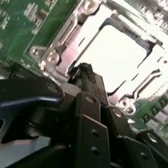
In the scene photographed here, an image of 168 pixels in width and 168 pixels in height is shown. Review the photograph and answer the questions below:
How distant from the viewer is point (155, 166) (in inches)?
3.65

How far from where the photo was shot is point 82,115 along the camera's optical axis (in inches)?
4.04

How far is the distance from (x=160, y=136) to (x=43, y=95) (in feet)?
0.530

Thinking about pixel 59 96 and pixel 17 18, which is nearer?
pixel 59 96

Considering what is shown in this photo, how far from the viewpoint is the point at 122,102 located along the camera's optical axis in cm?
20.9

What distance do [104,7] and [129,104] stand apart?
0.275 ft

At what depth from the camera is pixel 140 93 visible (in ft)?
0.671

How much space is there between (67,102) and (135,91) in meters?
0.097

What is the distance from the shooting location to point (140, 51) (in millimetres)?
185

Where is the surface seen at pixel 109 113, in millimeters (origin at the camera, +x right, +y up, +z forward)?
(13, -15, 124)

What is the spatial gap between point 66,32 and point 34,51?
3.1 cm

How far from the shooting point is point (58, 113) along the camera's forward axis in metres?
0.112

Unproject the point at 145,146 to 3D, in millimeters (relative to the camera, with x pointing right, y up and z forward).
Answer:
(25, -26, 103)

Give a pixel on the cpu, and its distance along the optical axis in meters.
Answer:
(117, 53), 0.184 meters

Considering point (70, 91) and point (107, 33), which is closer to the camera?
point (70, 91)

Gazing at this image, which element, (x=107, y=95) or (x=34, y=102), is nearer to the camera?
(x=34, y=102)

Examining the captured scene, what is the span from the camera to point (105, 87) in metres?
0.199

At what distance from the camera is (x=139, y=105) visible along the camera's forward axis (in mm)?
218
